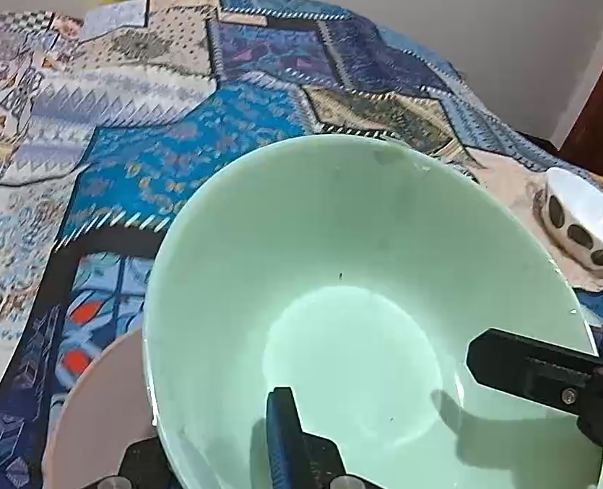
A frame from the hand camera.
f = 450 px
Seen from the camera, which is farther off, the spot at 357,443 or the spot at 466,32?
spot at 466,32
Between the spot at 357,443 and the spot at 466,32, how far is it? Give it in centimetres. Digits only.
197.0
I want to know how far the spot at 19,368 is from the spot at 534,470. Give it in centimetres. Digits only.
24.3
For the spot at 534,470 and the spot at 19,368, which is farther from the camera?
spot at 19,368
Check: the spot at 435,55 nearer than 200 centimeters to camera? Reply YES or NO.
YES
